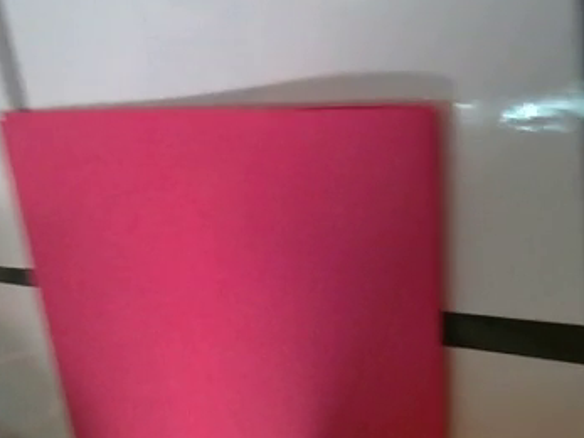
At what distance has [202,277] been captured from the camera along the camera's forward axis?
0.09 m

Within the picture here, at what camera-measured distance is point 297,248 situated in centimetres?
8.1

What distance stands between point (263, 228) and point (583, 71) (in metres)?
0.04

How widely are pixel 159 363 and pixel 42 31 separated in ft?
0.19

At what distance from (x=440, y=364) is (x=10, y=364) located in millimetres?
122

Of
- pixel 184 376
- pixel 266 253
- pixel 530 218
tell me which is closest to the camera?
pixel 530 218

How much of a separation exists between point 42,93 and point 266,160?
5.4cm

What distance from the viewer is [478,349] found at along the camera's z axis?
69 millimetres

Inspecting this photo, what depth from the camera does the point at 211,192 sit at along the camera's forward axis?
89mm

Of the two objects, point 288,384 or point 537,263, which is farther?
point 288,384

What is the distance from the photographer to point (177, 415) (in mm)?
109

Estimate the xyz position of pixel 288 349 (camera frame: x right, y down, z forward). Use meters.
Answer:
(0.000, 0.017, 0.086)

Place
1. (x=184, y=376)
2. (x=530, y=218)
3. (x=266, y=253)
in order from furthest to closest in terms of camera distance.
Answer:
(x=184, y=376), (x=266, y=253), (x=530, y=218)

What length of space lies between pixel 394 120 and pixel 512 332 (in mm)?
24

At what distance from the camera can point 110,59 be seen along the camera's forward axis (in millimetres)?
100

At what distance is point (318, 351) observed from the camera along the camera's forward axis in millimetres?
82

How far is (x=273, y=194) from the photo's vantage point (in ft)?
0.27

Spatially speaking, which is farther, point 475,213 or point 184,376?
point 184,376

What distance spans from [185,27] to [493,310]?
52 mm

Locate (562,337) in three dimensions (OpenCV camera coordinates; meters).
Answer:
(0.026, 0.011, 0.062)

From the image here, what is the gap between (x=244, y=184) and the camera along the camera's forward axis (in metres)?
0.08

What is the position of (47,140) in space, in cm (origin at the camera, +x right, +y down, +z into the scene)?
(-4.2, -1.3, 11.7)

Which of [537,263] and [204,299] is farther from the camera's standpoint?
[204,299]
